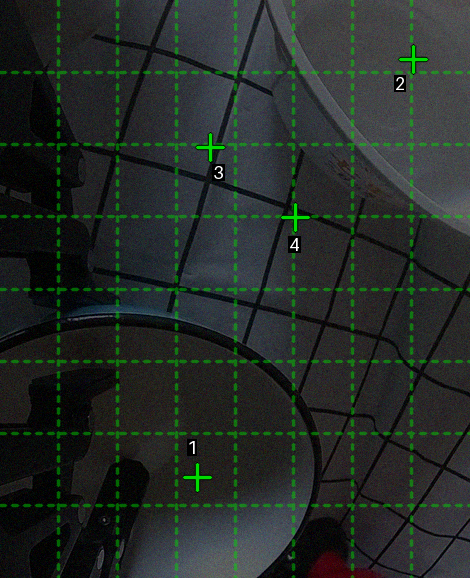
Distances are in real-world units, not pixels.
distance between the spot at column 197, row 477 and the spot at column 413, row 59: 238 millimetres.
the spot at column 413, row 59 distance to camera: 185 millimetres.
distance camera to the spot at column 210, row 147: 169 millimetres.
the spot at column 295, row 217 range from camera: 189 millimetres.
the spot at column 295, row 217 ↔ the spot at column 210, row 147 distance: 51 millimetres.
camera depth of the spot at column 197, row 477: 171 millimetres.
